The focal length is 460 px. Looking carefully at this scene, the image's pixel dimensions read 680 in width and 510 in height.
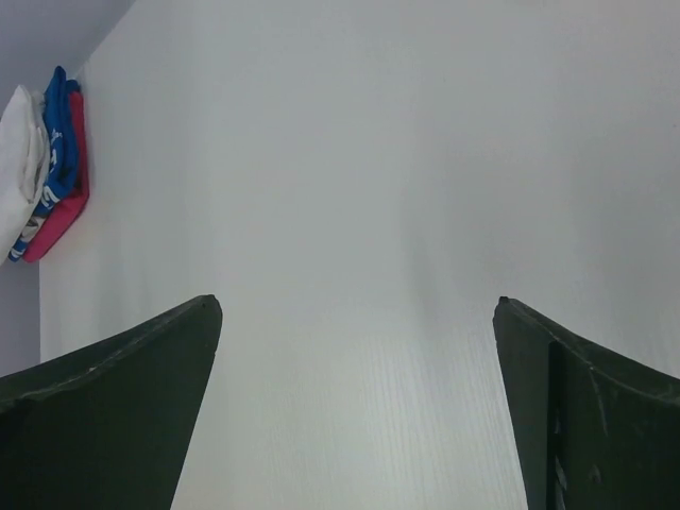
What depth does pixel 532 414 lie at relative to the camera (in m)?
0.107

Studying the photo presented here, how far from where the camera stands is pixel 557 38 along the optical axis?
255mm

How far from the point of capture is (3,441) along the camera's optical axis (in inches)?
2.63

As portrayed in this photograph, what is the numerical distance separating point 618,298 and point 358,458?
21.1 cm

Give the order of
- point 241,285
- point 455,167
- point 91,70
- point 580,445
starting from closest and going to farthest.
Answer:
point 580,445 → point 455,167 → point 241,285 → point 91,70

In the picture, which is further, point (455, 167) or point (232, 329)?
point (232, 329)

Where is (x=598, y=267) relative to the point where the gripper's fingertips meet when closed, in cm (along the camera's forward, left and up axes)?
(8.5, -13.5, 1.1)

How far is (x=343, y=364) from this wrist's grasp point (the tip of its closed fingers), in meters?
0.208

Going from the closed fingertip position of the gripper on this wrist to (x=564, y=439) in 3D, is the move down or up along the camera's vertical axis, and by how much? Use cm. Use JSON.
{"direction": "down", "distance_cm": 2.0}

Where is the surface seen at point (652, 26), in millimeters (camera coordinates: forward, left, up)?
(223, -162, 119)

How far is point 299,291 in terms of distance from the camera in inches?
15.09

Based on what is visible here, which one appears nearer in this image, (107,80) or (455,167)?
(455,167)

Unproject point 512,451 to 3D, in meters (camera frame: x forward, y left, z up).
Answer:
(0.258, -0.101, -0.114)

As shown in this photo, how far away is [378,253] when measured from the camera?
0.332 metres

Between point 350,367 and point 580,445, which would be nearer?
point 580,445

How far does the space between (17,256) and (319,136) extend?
65.1 cm

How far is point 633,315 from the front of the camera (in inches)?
8.74

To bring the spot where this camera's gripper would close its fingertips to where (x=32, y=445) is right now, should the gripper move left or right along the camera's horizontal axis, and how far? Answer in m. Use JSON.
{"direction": "left", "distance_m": 0.050}

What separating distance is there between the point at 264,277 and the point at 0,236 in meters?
0.534

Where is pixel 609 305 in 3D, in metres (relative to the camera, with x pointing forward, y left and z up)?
(0.230, -0.142, -0.027)

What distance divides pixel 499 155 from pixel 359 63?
0.146m

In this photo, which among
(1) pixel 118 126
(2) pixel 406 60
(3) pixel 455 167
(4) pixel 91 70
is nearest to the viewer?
(3) pixel 455 167

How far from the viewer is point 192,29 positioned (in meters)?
0.526

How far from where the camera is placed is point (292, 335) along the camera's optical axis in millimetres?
385

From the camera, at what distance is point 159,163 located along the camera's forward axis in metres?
0.555

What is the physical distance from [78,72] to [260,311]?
595 millimetres
